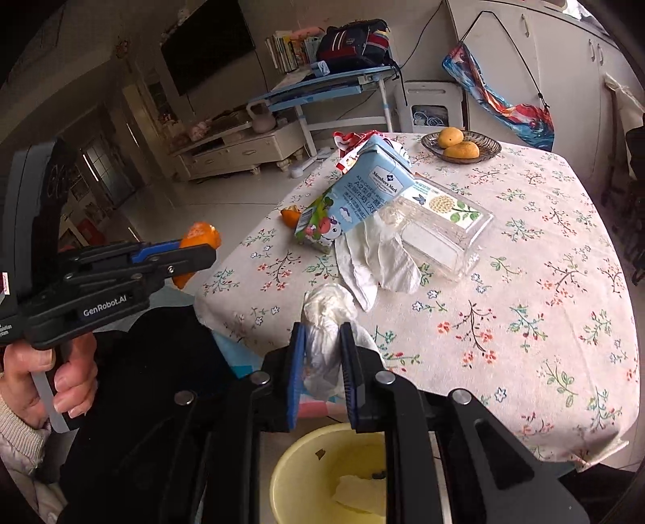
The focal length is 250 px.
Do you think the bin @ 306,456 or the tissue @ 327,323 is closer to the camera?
tissue
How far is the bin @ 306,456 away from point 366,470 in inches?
7.8
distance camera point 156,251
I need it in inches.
6.1
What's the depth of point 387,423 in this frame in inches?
2.4
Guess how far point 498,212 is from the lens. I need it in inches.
9.4
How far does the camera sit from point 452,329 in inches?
6.6
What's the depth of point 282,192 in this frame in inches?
56.5
